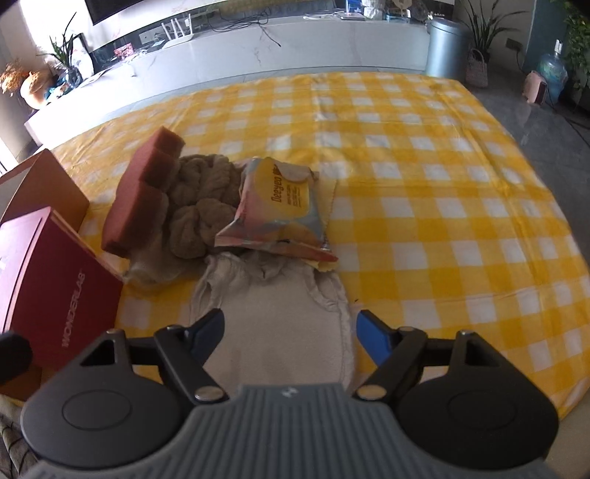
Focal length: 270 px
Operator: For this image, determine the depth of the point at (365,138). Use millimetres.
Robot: Approx. 320 millimetres.
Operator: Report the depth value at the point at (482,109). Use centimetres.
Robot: Approx. 35.3 centimetres.
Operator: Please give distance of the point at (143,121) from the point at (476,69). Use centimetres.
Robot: Approx. 175.7 centimetres.
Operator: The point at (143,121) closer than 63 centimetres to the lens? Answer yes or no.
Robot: Yes.
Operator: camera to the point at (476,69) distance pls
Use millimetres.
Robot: Approx. 1106 millimetres.
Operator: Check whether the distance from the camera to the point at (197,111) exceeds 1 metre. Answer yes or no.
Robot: No.
